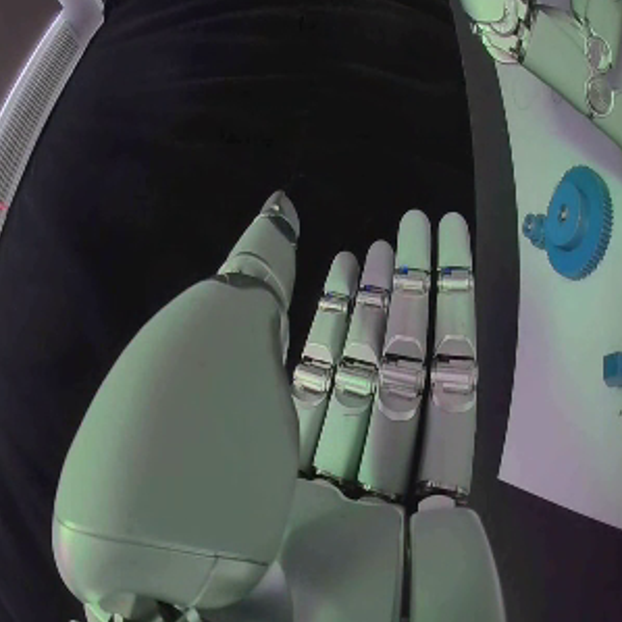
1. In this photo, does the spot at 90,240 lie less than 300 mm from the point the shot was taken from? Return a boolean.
false
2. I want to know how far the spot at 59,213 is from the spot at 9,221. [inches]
around 15.5 in
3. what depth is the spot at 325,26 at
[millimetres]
around 733 mm
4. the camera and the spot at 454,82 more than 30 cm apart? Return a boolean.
true
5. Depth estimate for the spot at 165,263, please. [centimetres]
around 60.8 cm
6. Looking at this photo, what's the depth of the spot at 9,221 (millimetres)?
around 692 mm
